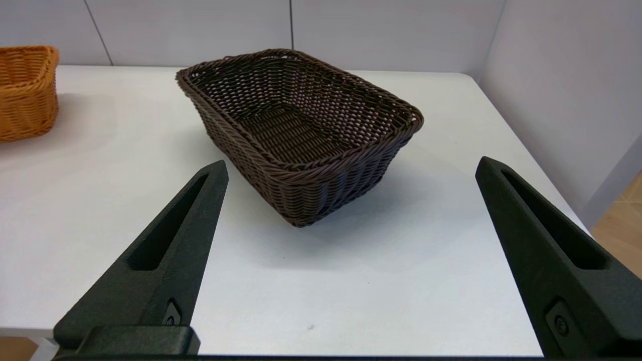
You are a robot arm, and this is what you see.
(1) which one is more distant the surface at x=344, y=56 or the surface at x=586, y=93
Solution: the surface at x=344, y=56
(2) Determine whether the surface at x=537, y=75 or the surface at x=3, y=237 is closer to the camera.
Solution: the surface at x=3, y=237
(3) Does the surface at x=325, y=138 lie beyond 820 mm of the camera?
Solution: no
(4) Which is farther out, the surface at x=387, y=111 or the surface at x=464, y=123?
Solution: the surface at x=464, y=123
(5) Length of the straight line joining the surface at x=387, y=111 and the surface at x=3, y=237 (mm)?
Solution: about 424 mm
